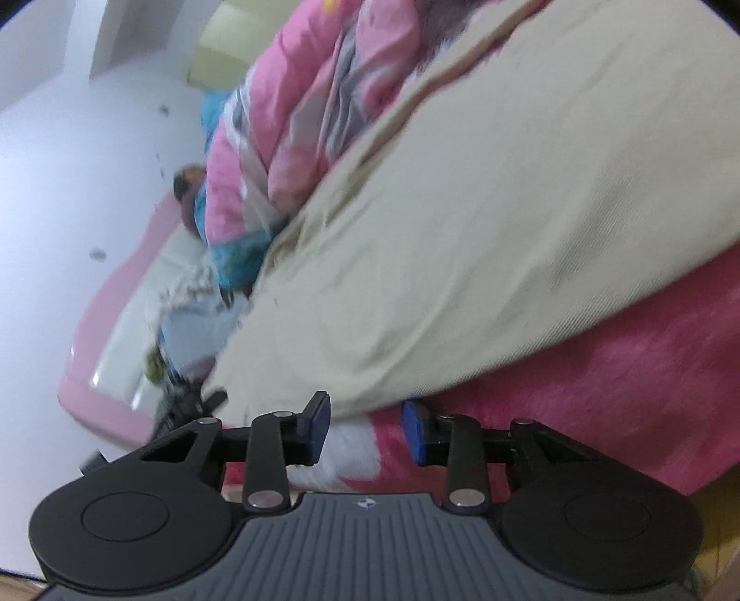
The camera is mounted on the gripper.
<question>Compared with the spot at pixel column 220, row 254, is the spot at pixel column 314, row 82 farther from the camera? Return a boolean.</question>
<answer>false</answer>
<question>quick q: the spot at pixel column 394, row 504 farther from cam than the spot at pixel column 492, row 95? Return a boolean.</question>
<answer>false</answer>
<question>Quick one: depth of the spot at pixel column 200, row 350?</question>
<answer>Somewhere near 0.739 m.</answer>
